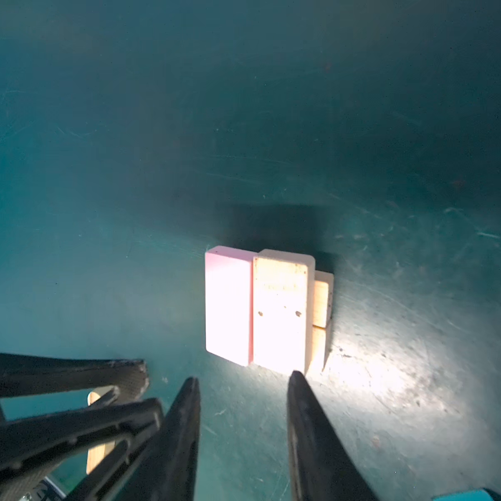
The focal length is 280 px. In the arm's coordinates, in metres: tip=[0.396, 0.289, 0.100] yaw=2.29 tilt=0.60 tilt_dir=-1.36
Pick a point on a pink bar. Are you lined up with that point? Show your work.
Pink bar: at (228, 263)
Where the gripper would land, going straight down: (289, 319)
Offset right in the image ≈ -0.035 m
Offset up in the image ≈ 0.022 m
Image right, in the arm's axes = (cos(yaw), sin(yaw)) = (cos(2.29), sin(2.29)) = (-0.659, 0.752)
Image up, in the arm's axes = (-sin(yaw), cos(yaw)) = (-0.752, -0.659)
Move = offset right × image right + offset up × image up = -0.035 × (-0.659, 0.752) + 0.022 × (-0.752, -0.659) = (0.007, -0.041) m
New position = tip + move = (0.396, 0.289) + (0.007, -0.041) = (0.403, 0.248) m
Length of the move = √(0.007² + (-0.041)²) = 0.042 m
Lined up (within 0.02 m)? 0.042 ≥ 0.02, so no
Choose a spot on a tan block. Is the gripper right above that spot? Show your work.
Tan block: at (281, 270)
Where the gripper would land, going straight down: (289, 319)
Offset right in the image ≈ -0.004 m
Offset up in the image ≈ 0.024 m
Image right, in the arm's axes = (cos(yaw), sin(yaw)) = (cos(2.29), sin(2.29)) = (-0.659, 0.752)
Image up, in the arm's axes = (-sin(yaw), cos(yaw)) = (-0.752, -0.659)
Move = offset right × image right + offset up × image up = -0.004 × (-0.659, 0.752) + 0.024 × (-0.752, -0.659) = (-0.015, -0.019) m
New position = tip + move = (0.396, 0.289) + (-0.015, -0.019) = (0.381, 0.270) m
Length of the move = √((-0.015)² + (-0.019)²) = 0.024 m
Lined up (within 0.02 m)? 0.024 ≥ 0.02, so no
